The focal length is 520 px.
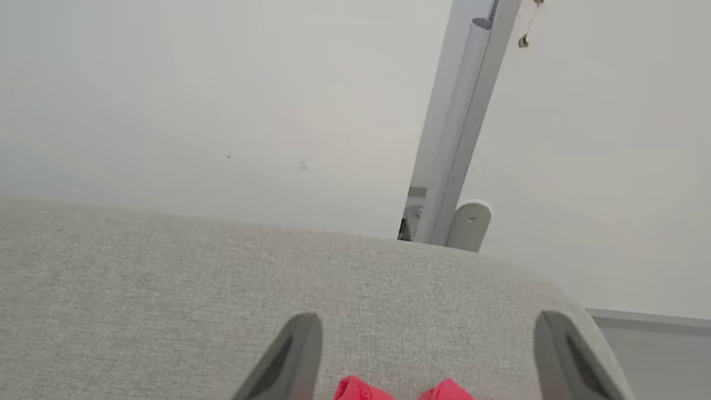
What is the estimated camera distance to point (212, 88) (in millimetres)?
464

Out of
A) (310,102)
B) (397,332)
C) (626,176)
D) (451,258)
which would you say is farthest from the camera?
(626,176)

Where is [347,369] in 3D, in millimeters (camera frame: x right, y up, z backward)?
(-4, -93, -279)

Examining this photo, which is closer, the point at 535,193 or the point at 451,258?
the point at 451,258

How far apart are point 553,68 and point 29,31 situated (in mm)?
440

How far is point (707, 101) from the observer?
0.53 meters

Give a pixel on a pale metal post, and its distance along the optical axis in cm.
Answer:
(479, 56), 47.6 cm

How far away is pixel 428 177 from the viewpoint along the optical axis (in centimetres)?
54.8

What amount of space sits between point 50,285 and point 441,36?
1.116 feet

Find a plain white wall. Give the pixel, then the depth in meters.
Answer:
(0, 16), 0.417 meters

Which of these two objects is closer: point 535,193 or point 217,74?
point 217,74

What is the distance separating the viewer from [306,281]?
334 millimetres

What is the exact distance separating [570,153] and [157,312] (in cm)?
44.4

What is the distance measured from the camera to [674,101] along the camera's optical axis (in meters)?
0.52

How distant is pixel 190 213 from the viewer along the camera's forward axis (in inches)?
21.13

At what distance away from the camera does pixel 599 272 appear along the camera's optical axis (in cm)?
67.2

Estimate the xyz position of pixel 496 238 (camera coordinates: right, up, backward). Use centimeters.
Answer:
(17.3, -4.8, -62.1)

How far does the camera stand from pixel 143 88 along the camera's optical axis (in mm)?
459

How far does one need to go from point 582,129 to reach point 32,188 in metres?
0.54
